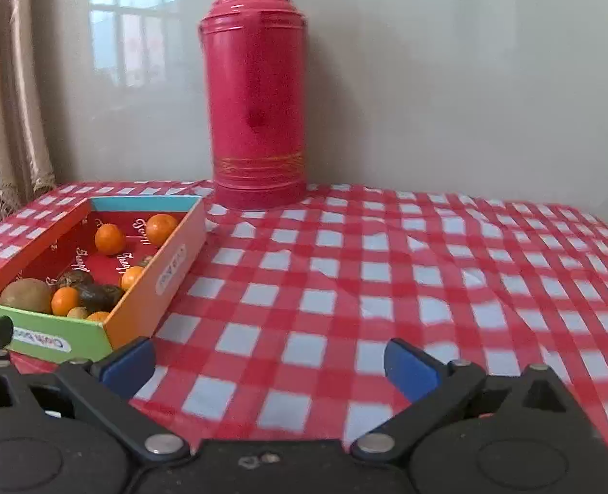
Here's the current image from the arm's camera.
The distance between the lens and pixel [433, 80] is 517 millimeters.
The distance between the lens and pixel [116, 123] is 631 millimeters.
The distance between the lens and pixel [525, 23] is 431 millimeters.
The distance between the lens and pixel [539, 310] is 304 millimeters.
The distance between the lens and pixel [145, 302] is 262 millimeters.
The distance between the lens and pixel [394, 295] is 334 millimeters.
